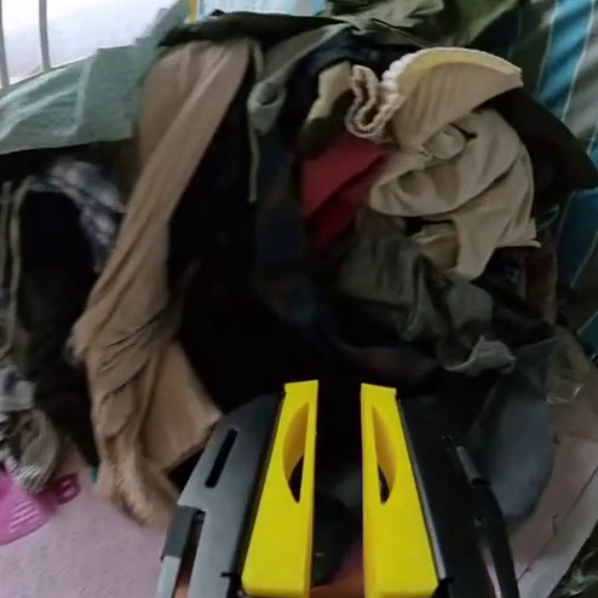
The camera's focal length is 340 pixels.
Say how much deeper the surface at (562, 292) sits than the surface at (283, 95). Use cm. Tell me briefly.

The surface at (562, 292) is farther by 13.1 cm.

Range to the surface at (571, 358) in cm? Tell me briefly.

About 36.2 cm from the camera.

Please report the distance between the lens and the surface at (378, 157). Use cm. Tell me briefly.

Depth: 30.7 cm.

Does the surface at (442, 325) sit beyond the 47 cm mark from the camera?

no

In this picture, how far from the camera is the surface at (391, 521) in cm? Tell me briefly.

6.0 cm from the camera.

What is the distance between the camera and the surface at (305, 122) in cm? Tell me briefly.

Approximately 27.0 cm.

